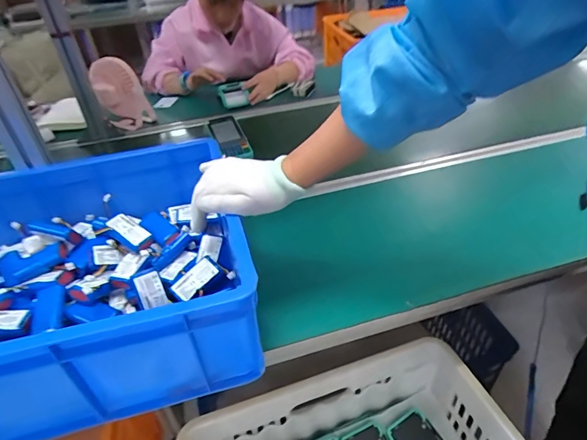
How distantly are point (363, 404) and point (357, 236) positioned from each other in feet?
1.012

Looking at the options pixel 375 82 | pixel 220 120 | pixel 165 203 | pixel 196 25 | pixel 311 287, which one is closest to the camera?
pixel 375 82

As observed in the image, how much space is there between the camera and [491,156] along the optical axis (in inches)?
32.43

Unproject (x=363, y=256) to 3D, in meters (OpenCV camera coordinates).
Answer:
(0.110, 0.058, 0.615)

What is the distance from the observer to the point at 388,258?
0.613 metres

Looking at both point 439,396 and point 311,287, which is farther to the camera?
point 439,396

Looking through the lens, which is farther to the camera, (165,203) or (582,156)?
(582,156)

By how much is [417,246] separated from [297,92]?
29.84 inches

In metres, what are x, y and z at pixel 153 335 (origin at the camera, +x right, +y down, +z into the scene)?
(-0.127, 0.105, 0.355)

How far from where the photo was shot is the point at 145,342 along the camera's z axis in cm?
34.9

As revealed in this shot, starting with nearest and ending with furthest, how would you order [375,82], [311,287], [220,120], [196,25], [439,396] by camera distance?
[375,82] < [311,287] < [439,396] < [220,120] < [196,25]

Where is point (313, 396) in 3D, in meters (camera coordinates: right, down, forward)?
(0.033, 0.293, 0.644)

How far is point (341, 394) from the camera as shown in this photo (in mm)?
668

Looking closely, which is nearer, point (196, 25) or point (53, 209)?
point (53, 209)

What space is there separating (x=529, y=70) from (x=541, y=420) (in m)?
0.834

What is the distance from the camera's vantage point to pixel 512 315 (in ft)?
3.129

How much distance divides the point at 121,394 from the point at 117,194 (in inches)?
12.43

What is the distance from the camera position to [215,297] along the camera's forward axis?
353mm

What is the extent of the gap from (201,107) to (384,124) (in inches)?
39.44

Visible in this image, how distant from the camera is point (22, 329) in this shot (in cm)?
47.6

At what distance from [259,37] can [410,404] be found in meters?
1.231

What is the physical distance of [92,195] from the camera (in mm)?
595

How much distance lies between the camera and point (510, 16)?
0.283m
